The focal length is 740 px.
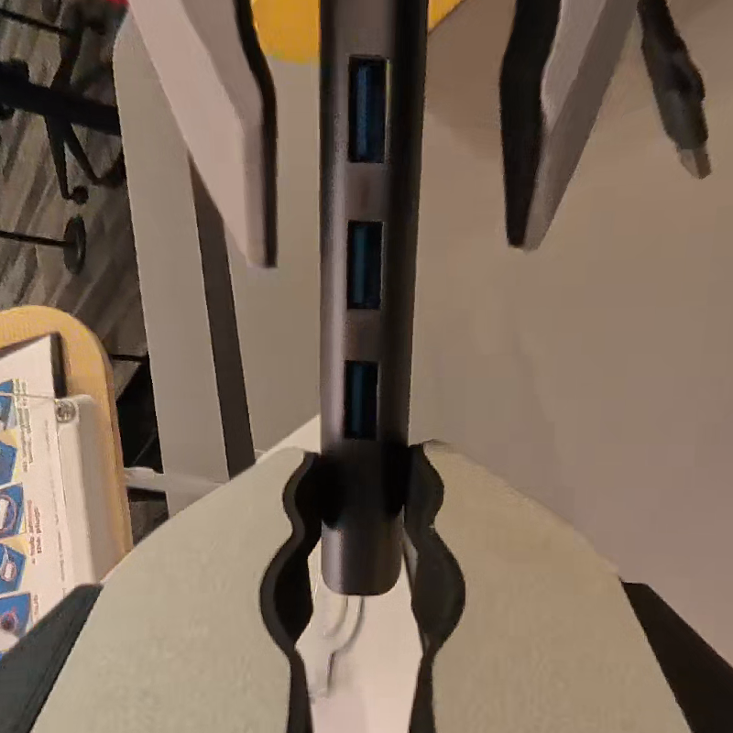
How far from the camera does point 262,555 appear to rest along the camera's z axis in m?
0.095

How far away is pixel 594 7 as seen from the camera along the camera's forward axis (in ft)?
0.363

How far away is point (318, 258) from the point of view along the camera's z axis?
0.528 m

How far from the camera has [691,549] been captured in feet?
0.941
